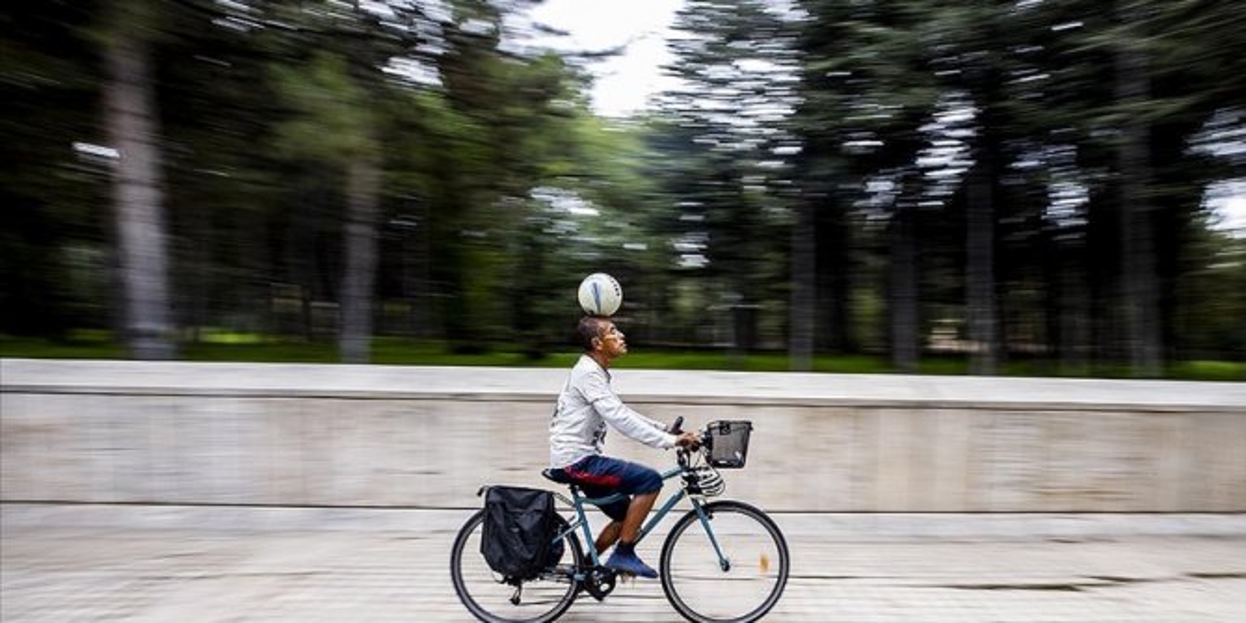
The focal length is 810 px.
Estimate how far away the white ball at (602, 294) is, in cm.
428.5
